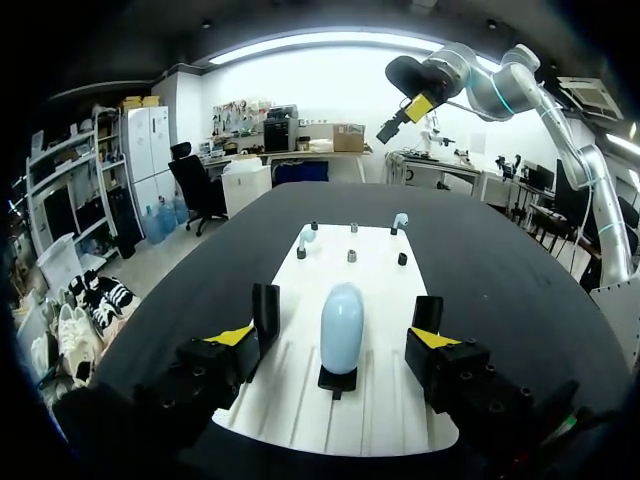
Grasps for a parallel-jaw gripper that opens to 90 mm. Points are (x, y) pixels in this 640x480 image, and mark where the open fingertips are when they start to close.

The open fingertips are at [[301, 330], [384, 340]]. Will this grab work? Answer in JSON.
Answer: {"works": true}

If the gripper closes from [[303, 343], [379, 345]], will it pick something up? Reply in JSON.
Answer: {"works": true}

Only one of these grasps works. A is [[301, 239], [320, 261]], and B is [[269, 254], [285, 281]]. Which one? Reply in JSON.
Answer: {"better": "A", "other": "misses"}

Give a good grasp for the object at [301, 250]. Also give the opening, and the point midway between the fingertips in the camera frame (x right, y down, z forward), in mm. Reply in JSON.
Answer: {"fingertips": [[279, 258], [328, 241]], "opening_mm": 70, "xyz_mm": [-35, -3, 254]}

